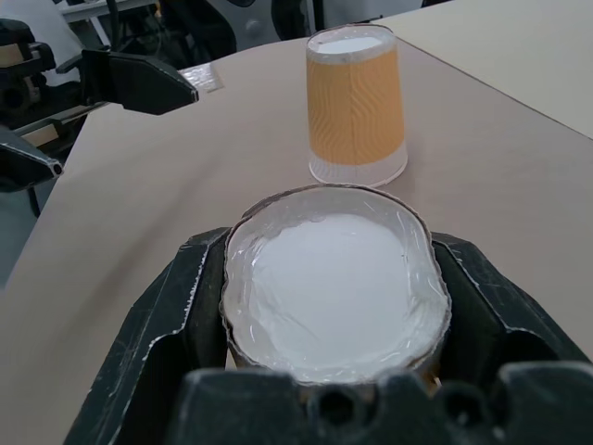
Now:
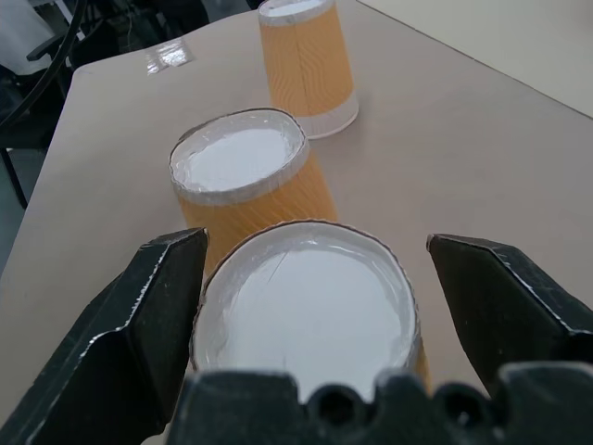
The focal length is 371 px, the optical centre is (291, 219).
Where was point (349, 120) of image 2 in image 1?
[397, 172]
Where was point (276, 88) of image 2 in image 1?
[319, 131]
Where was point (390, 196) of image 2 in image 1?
hidden
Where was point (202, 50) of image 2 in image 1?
[233, 79]
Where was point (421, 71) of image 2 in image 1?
[475, 121]
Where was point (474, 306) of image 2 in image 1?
on the gripper
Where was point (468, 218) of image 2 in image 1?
[555, 314]
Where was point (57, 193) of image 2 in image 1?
[64, 224]
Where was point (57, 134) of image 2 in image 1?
[73, 156]
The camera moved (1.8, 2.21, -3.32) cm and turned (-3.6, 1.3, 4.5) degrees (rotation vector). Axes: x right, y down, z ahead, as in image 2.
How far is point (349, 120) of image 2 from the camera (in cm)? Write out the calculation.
In image 1: (397, 172)
Lens distortion: small
Without the rotation = (397, 172) rotated by (3.6, -1.3, -4.5) degrees = (384, 141)
Parallax in x = 384 - 349 = 35 px
Pixels from centre = 384 - 291 = 93 px
Depth = (focal length * move right - pixels from centre * move ahead) / parallax = (371 * 1.8 - 93 * (-3.32)) / 35 = (667.8 - (-308.76)) / 35 = 976.56 / 35 = 27.9 cm
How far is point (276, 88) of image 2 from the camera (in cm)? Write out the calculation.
In image 1: (319, 131)
Lens distortion: small
Without the rotation = (319, 131) rotated by (3.6, -1.3, -4.5) degrees = (303, 104)
Parallax in x = 303 - 276 = 27 px
Pixels from centre = 303 - 291 = 12 px
Depth = (focal length * move right - pixels from centre * move ahead) / parallax = (371 * 1.8 - 12 * (-3.32)) / 27 = (667.8 - (-39.84)) / 27 = 707.64 / 27 = 26.2 cm
